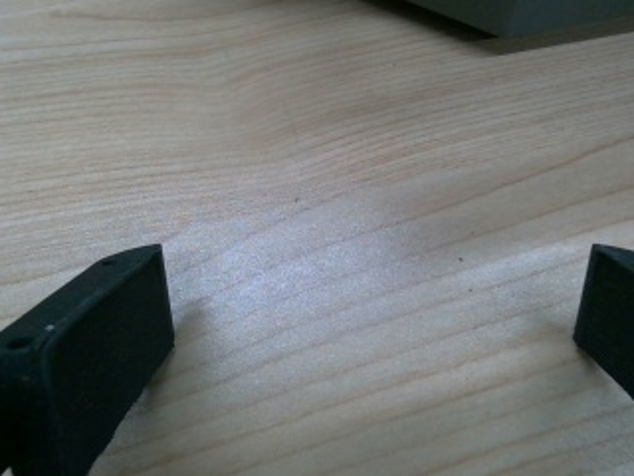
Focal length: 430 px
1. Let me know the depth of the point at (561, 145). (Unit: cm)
About 11.9 centimeters from the camera.
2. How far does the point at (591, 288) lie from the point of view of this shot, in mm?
The point at (591, 288) sits about 80 millimeters away.
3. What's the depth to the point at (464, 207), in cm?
It's 11.1 centimeters away.
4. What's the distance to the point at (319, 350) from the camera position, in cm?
9.6 centimeters, roughly.
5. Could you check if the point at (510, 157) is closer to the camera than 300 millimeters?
yes
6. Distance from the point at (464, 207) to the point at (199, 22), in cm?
Around 10.8 centimeters.
